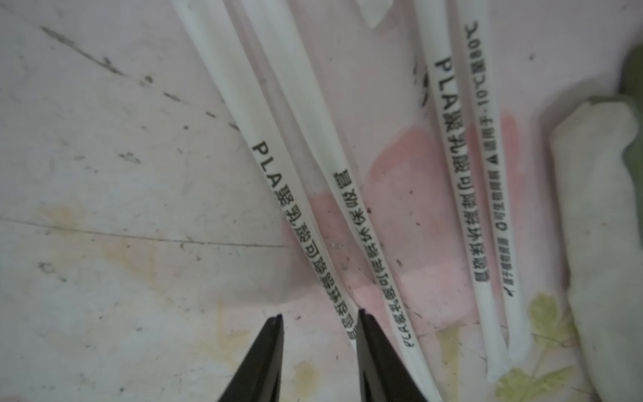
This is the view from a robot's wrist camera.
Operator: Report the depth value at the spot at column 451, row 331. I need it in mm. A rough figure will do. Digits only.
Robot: 133
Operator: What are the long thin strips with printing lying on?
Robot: They are lying on a pale, scuffed surface with a pink and yellowish-green pattern.
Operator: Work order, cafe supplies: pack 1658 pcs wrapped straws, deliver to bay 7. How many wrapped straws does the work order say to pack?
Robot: The work order says to pack 1658 pcs.
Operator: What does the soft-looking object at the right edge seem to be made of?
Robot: Some kind of fabric
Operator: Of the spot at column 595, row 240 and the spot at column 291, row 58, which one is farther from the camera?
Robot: spot at column 595, row 240
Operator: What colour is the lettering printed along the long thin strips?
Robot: The lettering is black.
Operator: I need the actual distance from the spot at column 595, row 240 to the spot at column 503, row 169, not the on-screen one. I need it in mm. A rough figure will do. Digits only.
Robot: 52
